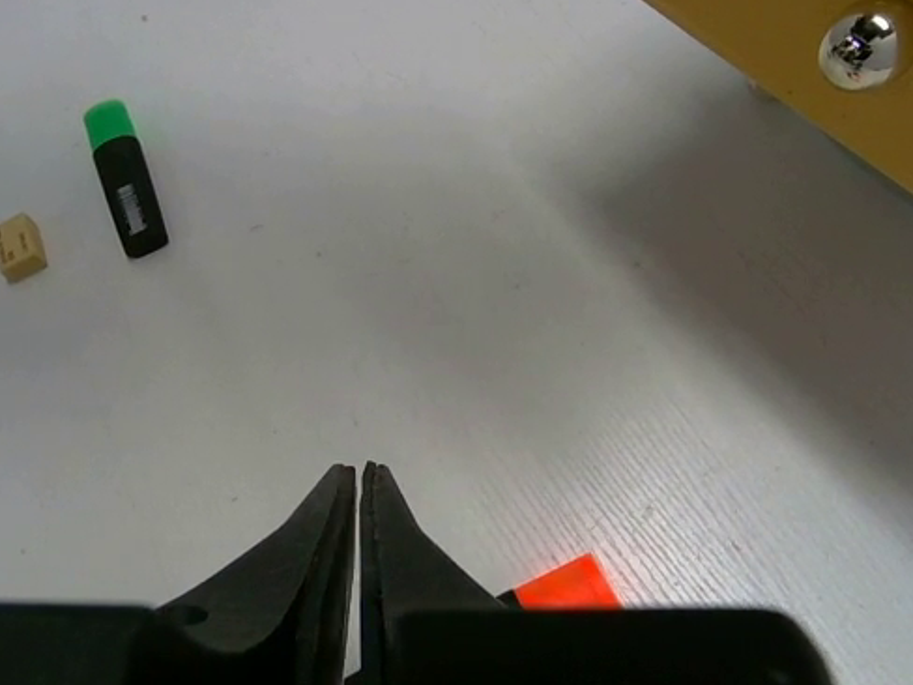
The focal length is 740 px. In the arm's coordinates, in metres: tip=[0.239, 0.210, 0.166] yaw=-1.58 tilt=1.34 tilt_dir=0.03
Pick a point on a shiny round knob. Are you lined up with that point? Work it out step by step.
Shiny round knob: at (869, 47)
Going straight down, the gripper lands at: (445, 612)
Gap right in the image ≈ 0.127 m
Gap up in the image ≈ 0.110 m
Image right, in the arm's axes = (cos(yaw), sin(yaw)) = (cos(-1.58), sin(-1.58)) = (-0.009, -1.000)
Image up, in the arm's axes = (-sin(yaw), cos(yaw)) = (1.000, -0.009)
Move = gap right × image right + gap up × image up = 0.127 × (-0.009, -1.000) + 0.110 × (1.000, -0.009) = (0.109, -0.128) m
Goal = tip + move = (0.239, 0.210) + (0.109, -0.128) = (0.348, 0.082) m
Length of the move = √(0.109² + (-0.128)²) = 0.168 m
Lined up (within 0.02 m)? 0.168 ≥ 0.02, so no
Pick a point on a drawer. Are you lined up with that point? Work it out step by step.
Drawer: at (769, 4)
Going straight down, the gripper lands at: (445, 612)
Gap right in the image ≈ 0.117 m
Gap up in the image ≈ 0.150 m
Image right, in the arm's axes = (cos(yaw), sin(yaw)) = (cos(-1.58), sin(-1.58)) = (-0.009, -1.000)
Image up, in the arm's axes = (-sin(yaw), cos(yaw)) = (1.000, -0.009)
Move = gap right × image right + gap up × image up = 0.117 × (-0.009, -1.000) + 0.150 × (1.000, -0.009) = (0.149, -0.118) m
Goal = tip + move = (0.239, 0.210) + (0.149, -0.118) = (0.388, 0.092) m
Length of the move = √(0.149² + (-0.118)²) = 0.190 m
Lined up (within 0.02 m)? 0.190 ≥ 0.02, so no
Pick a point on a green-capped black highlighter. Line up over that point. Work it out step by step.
Green-capped black highlighter: at (120, 163)
Going straight down, the gripper lands at: (445, 612)
Gap right in the image ≈ -0.168 m
Gap up in the image ≈ 0.238 m
Image right, in the arm's axes = (cos(yaw), sin(yaw)) = (cos(-1.58), sin(-1.58)) = (-0.009, -1.000)
Image up, in the arm's axes = (-sin(yaw), cos(yaw)) = (1.000, -0.009)
Move = gap right × image right + gap up × image up = -0.168 × (-0.009, -1.000) + 0.238 × (1.000, -0.009) = (0.240, 0.166) m
Goal = tip + move = (0.239, 0.210) + (0.240, 0.166) = (0.479, 0.376) m
Length of the move = √(0.240² + 0.166²) = 0.292 m
Lined up to begin with (within 0.02 m)? 0.292 ≥ 0.02, so no
